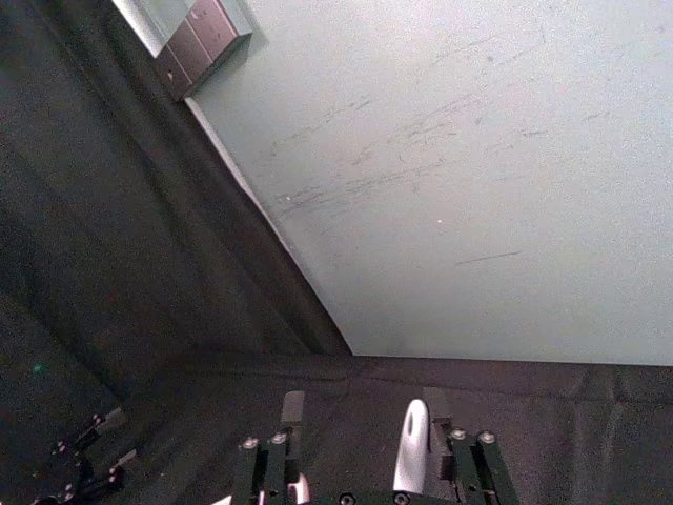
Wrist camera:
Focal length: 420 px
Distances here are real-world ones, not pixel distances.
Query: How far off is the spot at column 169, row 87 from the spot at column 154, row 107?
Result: about 5.4 centimetres
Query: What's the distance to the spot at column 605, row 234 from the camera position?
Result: about 58.9 centimetres
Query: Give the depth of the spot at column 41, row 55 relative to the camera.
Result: about 77.5 centimetres
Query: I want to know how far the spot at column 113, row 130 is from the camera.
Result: about 84.2 centimetres
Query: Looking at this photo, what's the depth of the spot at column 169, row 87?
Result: about 85.5 centimetres
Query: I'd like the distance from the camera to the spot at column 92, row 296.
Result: about 84.1 centimetres
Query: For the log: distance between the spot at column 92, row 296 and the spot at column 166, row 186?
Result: about 27.3 centimetres
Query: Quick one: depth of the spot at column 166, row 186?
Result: about 89.8 centimetres
